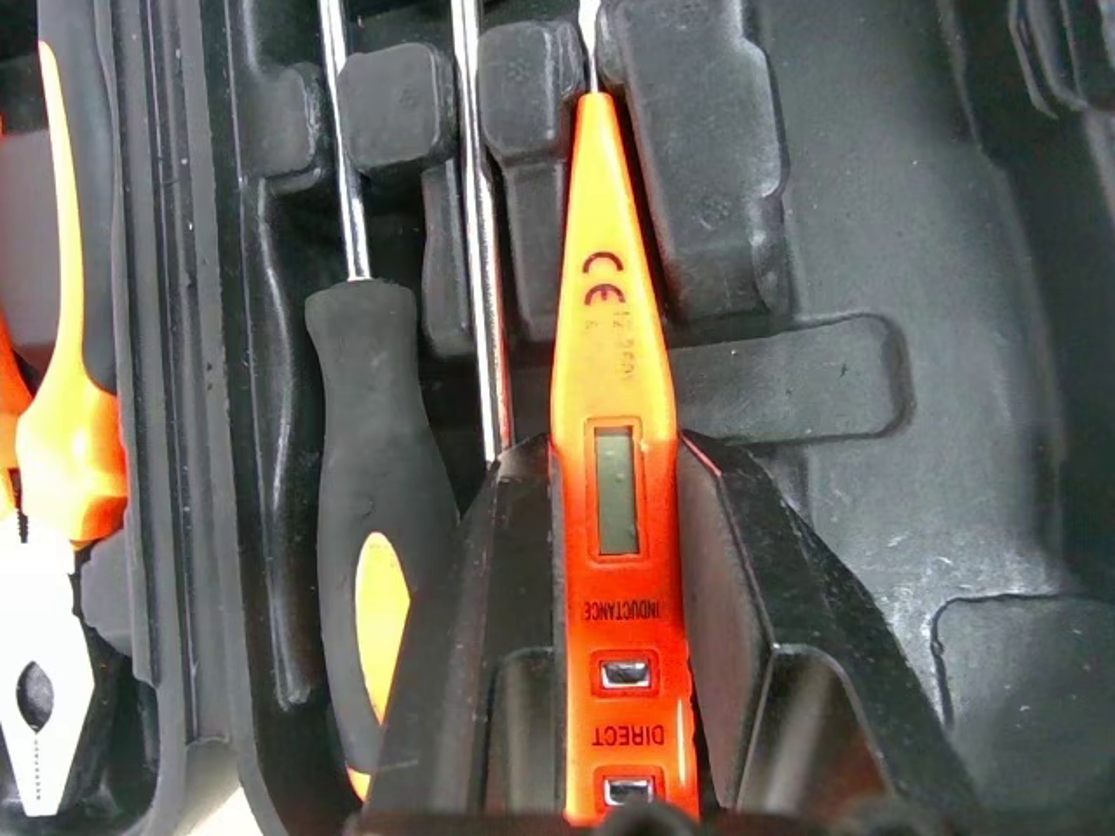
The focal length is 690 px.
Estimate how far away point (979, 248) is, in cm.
10.2
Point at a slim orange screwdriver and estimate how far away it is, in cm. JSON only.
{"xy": [614, 413], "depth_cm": 9.6}
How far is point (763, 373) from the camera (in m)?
0.109
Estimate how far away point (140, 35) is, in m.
0.112
